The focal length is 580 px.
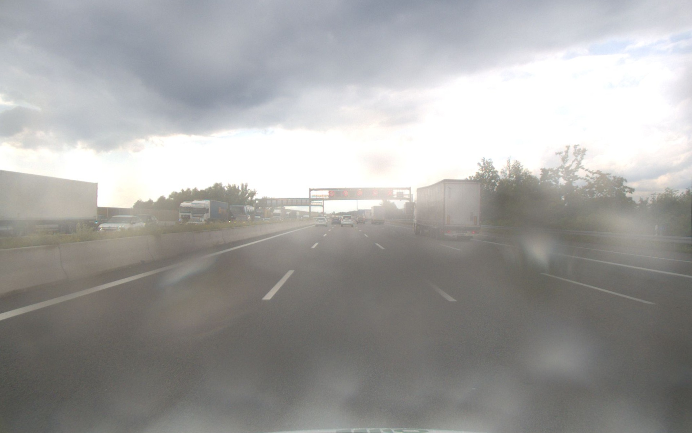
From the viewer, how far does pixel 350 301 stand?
1067 centimetres

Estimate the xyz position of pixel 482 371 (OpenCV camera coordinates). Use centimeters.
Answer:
(132, 153, 592)

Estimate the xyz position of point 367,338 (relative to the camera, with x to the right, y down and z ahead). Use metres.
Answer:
(0.20, 1.52, 7.42)

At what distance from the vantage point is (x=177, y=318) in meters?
8.89

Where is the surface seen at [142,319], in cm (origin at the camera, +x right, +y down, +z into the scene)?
(-315, 152, 875)

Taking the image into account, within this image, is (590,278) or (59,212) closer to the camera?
(590,278)

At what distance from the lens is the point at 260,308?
9.98 metres

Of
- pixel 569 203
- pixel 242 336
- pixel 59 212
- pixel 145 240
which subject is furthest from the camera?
pixel 569 203

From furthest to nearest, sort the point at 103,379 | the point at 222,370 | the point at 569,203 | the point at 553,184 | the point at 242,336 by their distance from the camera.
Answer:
the point at 553,184, the point at 569,203, the point at 242,336, the point at 222,370, the point at 103,379

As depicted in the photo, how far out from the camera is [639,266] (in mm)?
19063

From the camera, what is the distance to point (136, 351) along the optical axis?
674 cm

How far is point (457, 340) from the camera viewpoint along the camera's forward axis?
24.3 feet

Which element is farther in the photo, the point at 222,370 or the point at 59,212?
the point at 59,212

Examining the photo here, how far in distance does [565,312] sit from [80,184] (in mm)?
42512

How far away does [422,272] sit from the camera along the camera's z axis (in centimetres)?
1668

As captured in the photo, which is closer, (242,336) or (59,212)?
(242,336)

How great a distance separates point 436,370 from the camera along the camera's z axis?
589cm

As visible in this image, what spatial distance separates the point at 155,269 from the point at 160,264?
1.61m

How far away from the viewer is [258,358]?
6.42 m

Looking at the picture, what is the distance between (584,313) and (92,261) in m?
11.6

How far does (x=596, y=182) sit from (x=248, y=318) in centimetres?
6252

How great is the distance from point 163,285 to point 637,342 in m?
9.71

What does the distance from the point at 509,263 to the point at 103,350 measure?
51.5 ft
